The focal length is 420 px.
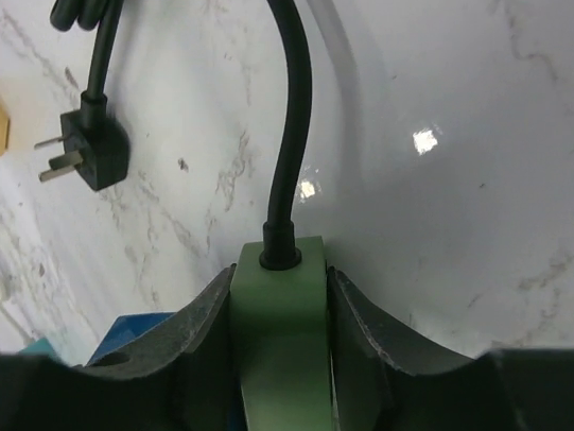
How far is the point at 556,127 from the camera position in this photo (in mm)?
96

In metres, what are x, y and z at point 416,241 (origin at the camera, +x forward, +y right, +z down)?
(0.130, 0.041, 0.008)

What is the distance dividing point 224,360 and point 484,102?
0.307 feet

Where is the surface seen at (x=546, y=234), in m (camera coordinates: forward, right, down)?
(0.105, 0.067, 0.005)

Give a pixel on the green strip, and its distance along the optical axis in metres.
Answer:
(285,347), 0.119 metres

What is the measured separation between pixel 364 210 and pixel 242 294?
49 millimetres

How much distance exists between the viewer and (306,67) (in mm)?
116

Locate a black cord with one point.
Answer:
(291, 103)

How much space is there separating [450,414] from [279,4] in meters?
0.108

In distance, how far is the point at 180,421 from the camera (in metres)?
0.066

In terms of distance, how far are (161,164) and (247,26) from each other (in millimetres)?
87

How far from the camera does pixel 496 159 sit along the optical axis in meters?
0.107

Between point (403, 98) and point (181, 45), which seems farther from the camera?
point (181, 45)

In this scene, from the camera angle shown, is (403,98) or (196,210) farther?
(196,210)

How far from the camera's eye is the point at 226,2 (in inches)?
5.62

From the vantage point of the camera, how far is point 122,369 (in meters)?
0.065

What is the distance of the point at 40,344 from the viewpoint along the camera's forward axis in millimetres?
480

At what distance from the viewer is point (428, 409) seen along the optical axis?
4.8 cm
